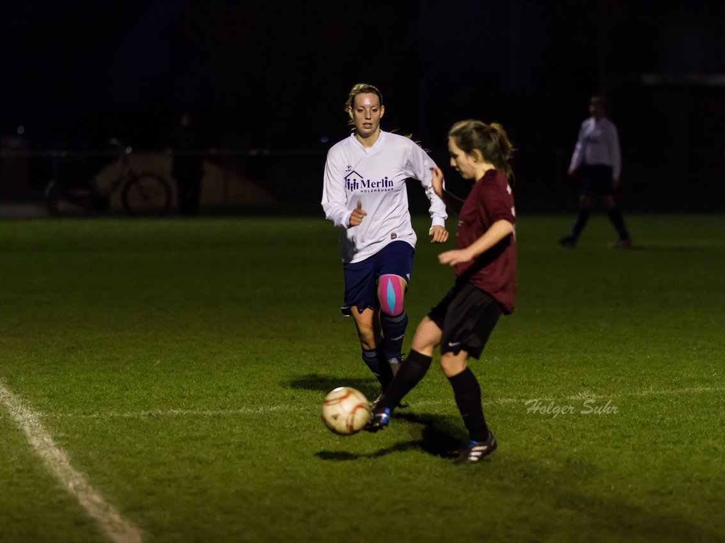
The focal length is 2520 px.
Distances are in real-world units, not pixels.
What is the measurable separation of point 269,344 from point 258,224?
28038mm

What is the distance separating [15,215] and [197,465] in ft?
132

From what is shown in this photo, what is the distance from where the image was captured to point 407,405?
15304 millimetres

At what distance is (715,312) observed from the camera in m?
23.9

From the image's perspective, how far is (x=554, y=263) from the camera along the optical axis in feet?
110

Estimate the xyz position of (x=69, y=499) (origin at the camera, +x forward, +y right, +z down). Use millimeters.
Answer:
(11120, -1289, 1005)

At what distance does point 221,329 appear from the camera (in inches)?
862

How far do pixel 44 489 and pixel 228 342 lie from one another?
349 inches

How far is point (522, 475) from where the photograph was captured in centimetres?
1194

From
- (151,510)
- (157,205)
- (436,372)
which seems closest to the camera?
(151,510)

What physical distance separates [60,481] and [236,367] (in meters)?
6.35

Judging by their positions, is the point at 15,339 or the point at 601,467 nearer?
the point at 601,467

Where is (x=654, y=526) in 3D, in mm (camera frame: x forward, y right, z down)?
(10302, 1192, 1043)

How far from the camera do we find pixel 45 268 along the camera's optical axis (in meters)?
32.7

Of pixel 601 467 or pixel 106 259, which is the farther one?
pixel 106 259

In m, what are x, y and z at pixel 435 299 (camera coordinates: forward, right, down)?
(26.14, 0.76, 0.29)

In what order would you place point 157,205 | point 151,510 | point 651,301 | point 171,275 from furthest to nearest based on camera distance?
point 157,205 → point 171,275 → point 651,301 → point 151,510

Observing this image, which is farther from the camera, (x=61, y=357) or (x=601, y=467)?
(x=61, y=357)

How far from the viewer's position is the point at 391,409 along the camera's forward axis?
1289cm

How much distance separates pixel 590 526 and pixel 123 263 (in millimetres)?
23844

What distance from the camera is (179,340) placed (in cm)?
2053

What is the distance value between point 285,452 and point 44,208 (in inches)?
1690

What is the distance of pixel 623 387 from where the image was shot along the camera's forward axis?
53.8ft
